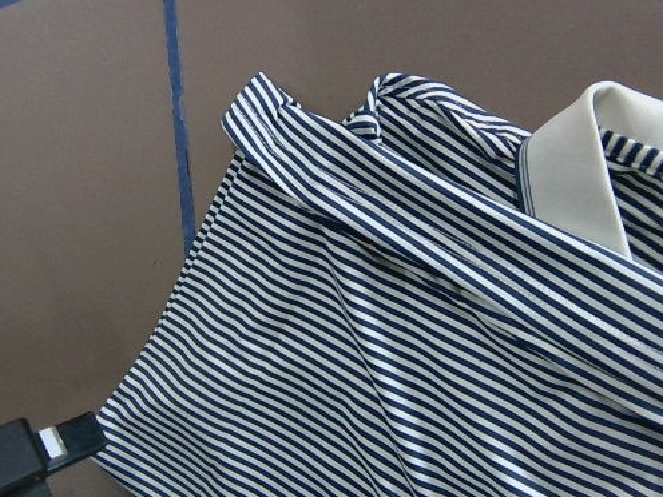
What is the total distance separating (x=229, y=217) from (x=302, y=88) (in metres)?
0.084

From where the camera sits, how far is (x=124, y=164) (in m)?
0.392

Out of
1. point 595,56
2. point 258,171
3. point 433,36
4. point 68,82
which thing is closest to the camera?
point 595,56

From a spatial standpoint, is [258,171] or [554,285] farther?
[258,171]

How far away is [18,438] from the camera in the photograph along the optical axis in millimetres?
297

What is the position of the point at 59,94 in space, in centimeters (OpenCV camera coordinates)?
(-18.4, -10.5, 41.0)

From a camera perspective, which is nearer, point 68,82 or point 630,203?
point 630,203

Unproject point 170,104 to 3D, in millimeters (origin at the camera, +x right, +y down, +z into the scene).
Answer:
(-99, -89, 376)

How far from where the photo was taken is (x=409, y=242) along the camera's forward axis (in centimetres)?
29.8

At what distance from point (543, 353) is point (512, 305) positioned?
25 millimetres

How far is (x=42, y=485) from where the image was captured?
0.307 meters

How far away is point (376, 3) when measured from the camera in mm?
322

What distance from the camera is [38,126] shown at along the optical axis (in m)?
0.418

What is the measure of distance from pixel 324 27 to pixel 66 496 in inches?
13.73

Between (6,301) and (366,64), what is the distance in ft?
1.003

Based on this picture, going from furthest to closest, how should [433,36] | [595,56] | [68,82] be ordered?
[68,82]
[433,36]
[595,56]

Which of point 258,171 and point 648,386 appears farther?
point 258,171

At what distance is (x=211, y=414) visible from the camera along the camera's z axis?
0.359m

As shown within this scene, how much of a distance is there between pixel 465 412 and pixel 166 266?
0.198 metres

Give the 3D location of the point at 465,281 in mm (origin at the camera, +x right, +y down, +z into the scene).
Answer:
(62, 15, 289)

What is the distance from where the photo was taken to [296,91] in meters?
0.343

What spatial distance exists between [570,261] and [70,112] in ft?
1.066

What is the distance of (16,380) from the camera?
43.5cm
